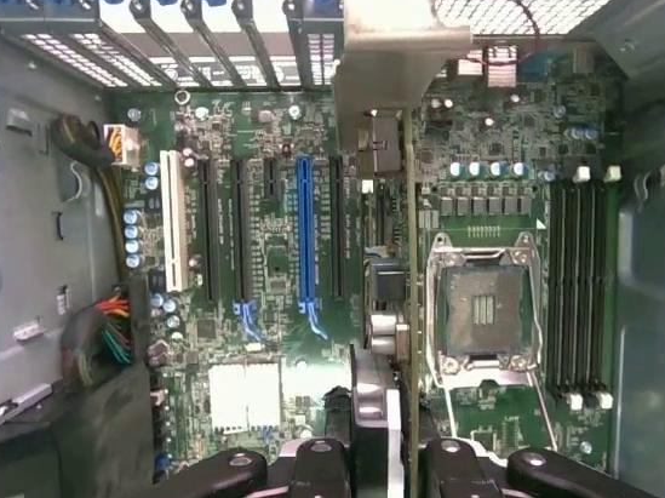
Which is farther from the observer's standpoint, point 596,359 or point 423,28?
point 596,359

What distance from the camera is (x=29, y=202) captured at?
22.9 centimetres

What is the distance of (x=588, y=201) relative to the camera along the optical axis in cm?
30.3

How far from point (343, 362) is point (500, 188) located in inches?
6.05

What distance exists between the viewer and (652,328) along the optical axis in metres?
0.276

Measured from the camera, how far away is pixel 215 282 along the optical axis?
0.307m

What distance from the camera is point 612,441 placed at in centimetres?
31.4

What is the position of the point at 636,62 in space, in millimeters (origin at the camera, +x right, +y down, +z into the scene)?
(159, -98, 243)

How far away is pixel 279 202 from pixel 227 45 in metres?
0.104

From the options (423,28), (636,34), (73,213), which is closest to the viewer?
(423,28)

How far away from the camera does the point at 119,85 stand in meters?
0.287

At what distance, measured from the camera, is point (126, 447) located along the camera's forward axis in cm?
25.9

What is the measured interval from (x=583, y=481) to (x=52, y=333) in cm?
24.3

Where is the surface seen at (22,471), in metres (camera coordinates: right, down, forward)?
(-0.121, 0.087, 0.188)

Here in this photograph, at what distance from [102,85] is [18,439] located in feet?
0.645

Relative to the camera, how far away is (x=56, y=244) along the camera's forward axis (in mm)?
248
